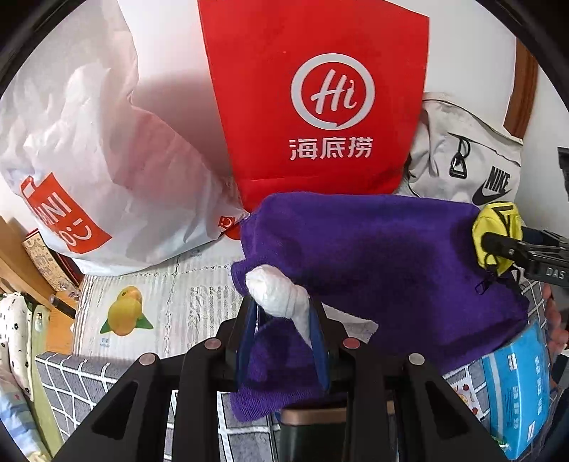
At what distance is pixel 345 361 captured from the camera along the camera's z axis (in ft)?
0.232

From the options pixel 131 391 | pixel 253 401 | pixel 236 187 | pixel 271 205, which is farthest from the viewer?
pixel 236 187

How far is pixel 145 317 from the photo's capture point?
0.204 m

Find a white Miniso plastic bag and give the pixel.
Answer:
(89, 149)

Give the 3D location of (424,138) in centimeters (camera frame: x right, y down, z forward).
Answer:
(21.1, -16.0, 24.0)

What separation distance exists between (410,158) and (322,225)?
0.180m

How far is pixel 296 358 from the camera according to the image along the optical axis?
0.546 ft

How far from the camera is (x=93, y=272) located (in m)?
0.220

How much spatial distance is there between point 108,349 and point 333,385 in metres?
0.256

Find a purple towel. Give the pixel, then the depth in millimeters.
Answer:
(373, 256), 224 millimeters

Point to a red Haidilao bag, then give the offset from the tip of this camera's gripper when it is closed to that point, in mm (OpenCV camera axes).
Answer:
(320,100), offset (38, -176, 42)

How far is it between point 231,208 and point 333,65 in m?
0.213

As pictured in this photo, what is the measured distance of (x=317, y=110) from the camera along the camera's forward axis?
7.15 inches

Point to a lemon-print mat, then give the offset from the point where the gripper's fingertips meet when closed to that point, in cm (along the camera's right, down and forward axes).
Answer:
(142, 313), offset (-15.7, 4.1, 7.5)

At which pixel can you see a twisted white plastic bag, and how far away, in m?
(281, 295), 0.117 m

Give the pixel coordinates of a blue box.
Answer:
[519,395]

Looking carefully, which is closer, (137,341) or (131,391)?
(131,391)

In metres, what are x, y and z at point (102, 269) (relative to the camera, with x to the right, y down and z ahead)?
(-0.235, 0.030, 0.216)

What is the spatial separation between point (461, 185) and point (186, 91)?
16.66 inches

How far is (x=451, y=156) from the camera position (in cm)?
22.6

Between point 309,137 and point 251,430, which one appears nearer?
point 251,430

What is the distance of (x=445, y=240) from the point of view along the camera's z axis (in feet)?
0.780

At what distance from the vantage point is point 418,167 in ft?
0.889
